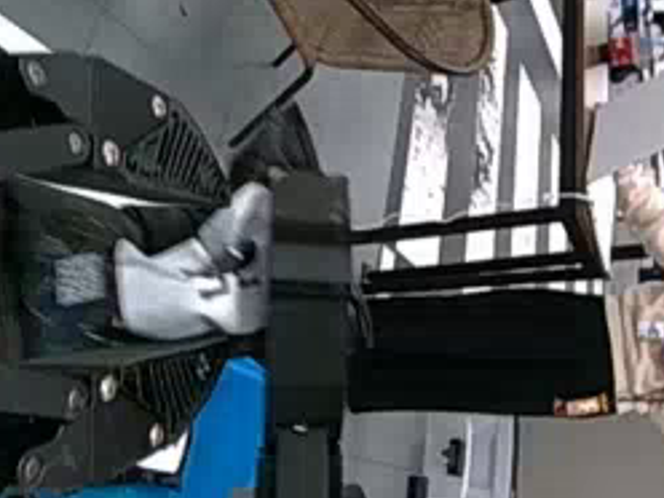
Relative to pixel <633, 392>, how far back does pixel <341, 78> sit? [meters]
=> The depth gap between pixel <633, 392> and the farther pixel <341, 78> is 0.76 meters.
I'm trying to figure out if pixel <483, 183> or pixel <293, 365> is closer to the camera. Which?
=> Of pixel <483, 183> and pixel <293, 365>, the one in front from the camera's view is pixel <293, 365>.
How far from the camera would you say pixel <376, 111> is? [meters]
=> In camera coordinates, pixel <376, 111> has a depth of 2.45 meters.
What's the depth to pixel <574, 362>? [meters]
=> In this image, the depth of pixel <574, 362> is roughly 1.54 meters.
